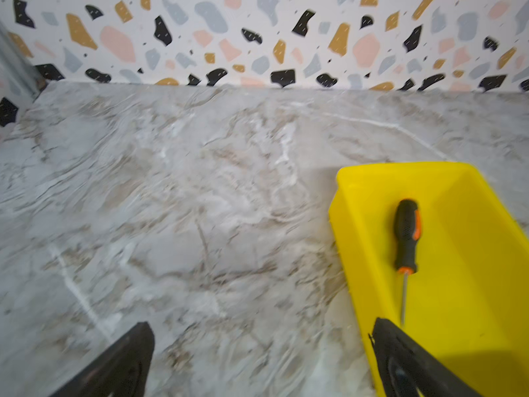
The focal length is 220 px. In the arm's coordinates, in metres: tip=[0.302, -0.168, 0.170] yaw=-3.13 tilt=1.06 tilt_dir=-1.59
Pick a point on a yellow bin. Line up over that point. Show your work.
Yellow bin: at (496, 319)
Spot straight below the gripper: (253, 355)
Error right in the picture ≈ 0.266 m
Error up in the picture ≈ 0.030 m
Picture right, in the arm's axes = (cos(yaw), sin(yaw)) = (cos(-3.13), sin(-3.13)) = (-1.000, -0.012)
Picture up, in the arm's axes = (-sin(yaw), cos(yaw)) = (0.012, -1.000)
Move = error right * picture right + error up * picture up = 0.266 * (-1.000, -0.012) + 0.030 * (0.012, -1.000) = (-0.266, -0.033) m
Goal = tip + move = (0.302, -0.168) + (-0.266, -0.033) = (0.036, -0.201) m
Length of the move = sqrt((-0.266)^2 + (-0.033)^2) = 0.268 m
Lined up before moving (within 0.02 m)? 0.268 >= 0.02, so no
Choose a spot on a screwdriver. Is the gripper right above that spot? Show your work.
Screwdriver: at (408, 228)
Spot straight below the gripper: (253, 355)
Error right in the picture ≈ 0.182 m
Error up in the picture ≈ 0.119 m
Picture right, in the arm's axes = (cos(yaw), sin(yaw)) = (cos(-3.13), sin(-3.13)) = (-1.000, -0.012)
Picture up, in the arm's axes = (-sin(yaw), cos(yaw)) = (0.012, -1.000)
Move = error right * picture right + error up * picture up = 0.182 * (-1.000, -0.012) + 0.119 * (0.012, -1.000) = (-0.181, -0.121) m
Goal = tip + move = (0.302, -0.168) + (-0.181, -0.121) = (0.121, -0.289) m
Length of the move = sqrt((-0.181)^2 + (-0.121)^2) = 0.218 m
Lined up (within 0.02 m)? 0.218 >= 0.02, so no
